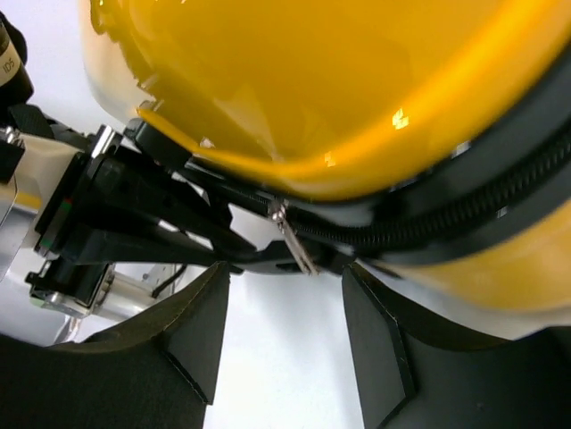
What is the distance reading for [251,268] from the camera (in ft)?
0.763

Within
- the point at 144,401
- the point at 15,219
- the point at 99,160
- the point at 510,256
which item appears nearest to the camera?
the point at 144,401

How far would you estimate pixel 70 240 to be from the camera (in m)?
0.187

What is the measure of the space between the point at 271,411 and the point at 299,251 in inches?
7.26

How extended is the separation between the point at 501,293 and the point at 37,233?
229 millimetres

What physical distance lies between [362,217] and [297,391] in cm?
20.4

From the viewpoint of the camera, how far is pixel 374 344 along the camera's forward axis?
94 mm

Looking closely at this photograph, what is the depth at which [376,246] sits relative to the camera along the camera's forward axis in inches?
4.29

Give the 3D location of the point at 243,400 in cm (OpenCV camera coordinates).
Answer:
(-4.2, 15.7, 30.1)

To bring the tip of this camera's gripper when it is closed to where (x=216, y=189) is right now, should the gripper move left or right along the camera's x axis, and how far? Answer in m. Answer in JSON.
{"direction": "left", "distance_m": 0.047}

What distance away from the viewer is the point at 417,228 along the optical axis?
0.098 meters

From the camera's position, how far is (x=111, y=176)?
185 millimetres

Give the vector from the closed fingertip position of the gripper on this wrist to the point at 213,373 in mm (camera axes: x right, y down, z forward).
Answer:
(-23, 29, -35)

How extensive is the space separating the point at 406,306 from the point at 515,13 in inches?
2.71

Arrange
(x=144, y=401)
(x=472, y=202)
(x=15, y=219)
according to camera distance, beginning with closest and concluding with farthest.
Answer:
(x=144, y=401), (x=472, y=202), (x=15, y=219)

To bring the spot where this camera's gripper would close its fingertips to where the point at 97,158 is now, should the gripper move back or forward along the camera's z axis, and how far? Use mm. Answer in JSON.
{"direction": "forward", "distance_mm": 37}

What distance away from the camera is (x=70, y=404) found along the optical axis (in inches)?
1.81

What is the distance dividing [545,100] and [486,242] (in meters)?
0.039

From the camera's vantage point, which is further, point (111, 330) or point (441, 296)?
point (441, 296)

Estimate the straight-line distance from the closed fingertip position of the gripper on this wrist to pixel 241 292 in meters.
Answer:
0.251

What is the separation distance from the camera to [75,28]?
591 millimetres

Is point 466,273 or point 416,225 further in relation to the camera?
point 466,273

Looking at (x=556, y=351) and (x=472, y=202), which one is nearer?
(x=556, y=351)

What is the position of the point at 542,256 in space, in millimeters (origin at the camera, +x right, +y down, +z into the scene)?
(82, 12, 114)

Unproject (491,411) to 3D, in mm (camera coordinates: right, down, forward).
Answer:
(27, 26, 46)

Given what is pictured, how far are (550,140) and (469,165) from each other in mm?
18

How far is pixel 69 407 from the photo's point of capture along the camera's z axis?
4.6 cm
